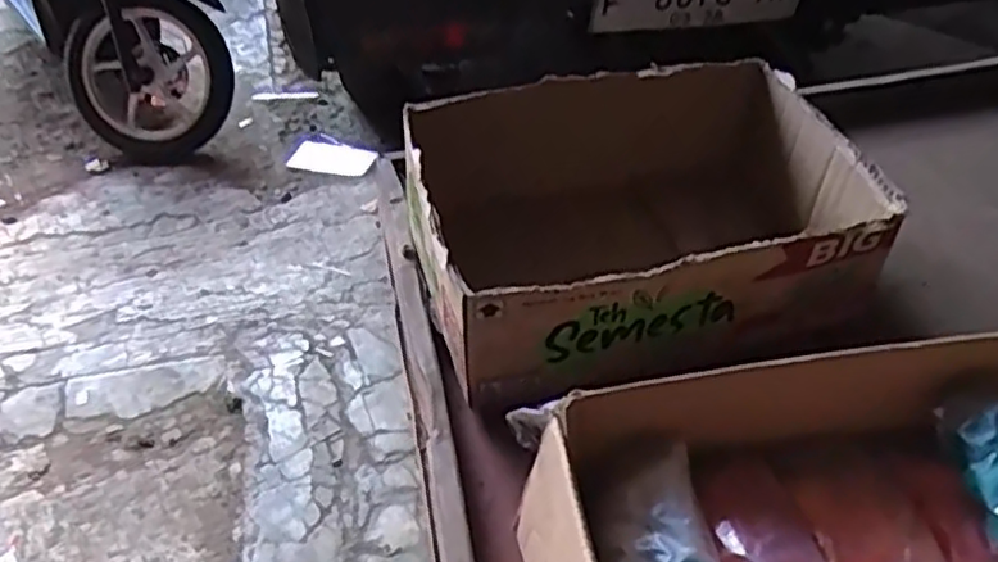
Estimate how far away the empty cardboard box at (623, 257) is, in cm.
73.4
